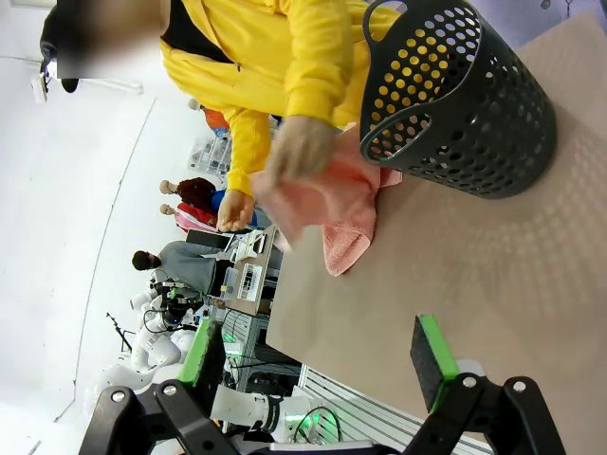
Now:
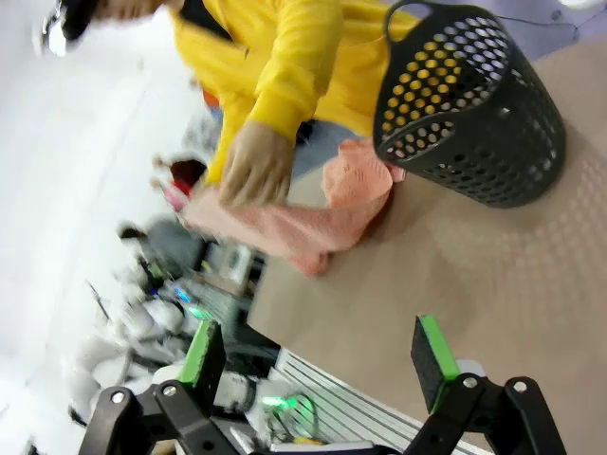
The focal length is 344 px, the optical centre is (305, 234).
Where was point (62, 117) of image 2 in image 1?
[67, 148]
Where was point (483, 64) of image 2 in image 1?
[467, 56]
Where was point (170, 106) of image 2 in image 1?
[173, 130]
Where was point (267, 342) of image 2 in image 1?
[289, 360]
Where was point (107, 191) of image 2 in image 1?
[118, 219]
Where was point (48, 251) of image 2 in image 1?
[64, 282]
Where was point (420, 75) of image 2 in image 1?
[405, 72]
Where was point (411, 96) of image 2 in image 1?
[396, 95]
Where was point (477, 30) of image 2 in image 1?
[457, 21]
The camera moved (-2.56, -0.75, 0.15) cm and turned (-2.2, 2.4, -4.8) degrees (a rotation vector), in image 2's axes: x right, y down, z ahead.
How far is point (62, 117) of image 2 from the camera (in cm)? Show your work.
Match in image 1: (67, 148)
Lens distortion: too large to triangulate
Depth by eye ≈ 346.8 cm
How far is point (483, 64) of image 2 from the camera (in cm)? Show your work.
Match in image 1: (467, 56)
Lens distortion: too large to triangulate
Depth by eye ≈ 42.1 cm
